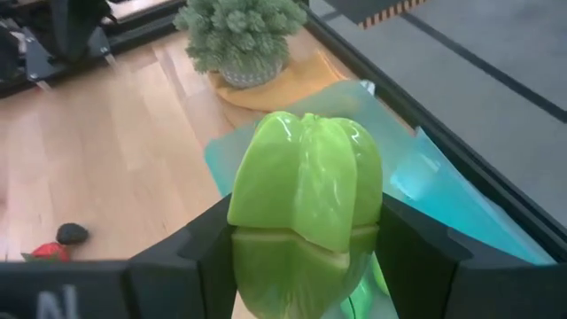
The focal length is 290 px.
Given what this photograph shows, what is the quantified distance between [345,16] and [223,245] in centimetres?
222.6

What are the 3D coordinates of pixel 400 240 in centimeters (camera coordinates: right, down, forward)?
(3.3, 2.4, 8.0)

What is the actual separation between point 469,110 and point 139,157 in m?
1.639

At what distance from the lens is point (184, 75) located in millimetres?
448

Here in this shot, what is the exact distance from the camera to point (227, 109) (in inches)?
15.85

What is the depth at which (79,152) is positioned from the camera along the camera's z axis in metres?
0.383

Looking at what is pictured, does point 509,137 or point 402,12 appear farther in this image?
point 402,12

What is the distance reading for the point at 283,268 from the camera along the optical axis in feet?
0.274

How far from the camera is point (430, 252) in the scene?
0.221 feet

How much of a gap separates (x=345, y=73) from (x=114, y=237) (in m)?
0.355

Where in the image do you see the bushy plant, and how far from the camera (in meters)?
(244, 32), 0.311 meters

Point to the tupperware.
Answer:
[416, 191]

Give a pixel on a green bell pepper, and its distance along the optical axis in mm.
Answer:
[305, 199], 78 mm

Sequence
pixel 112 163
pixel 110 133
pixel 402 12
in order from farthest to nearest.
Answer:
pixel 402 12 > pixel 110 133 > pixel 112 163

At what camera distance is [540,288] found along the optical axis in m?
0.042

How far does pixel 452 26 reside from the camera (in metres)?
1.865

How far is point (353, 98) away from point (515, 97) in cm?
167.6

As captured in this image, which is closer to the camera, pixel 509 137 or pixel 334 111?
pixel 334 111

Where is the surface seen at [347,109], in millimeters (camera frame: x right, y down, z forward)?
(78, -57, 346)

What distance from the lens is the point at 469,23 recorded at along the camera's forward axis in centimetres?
187.0
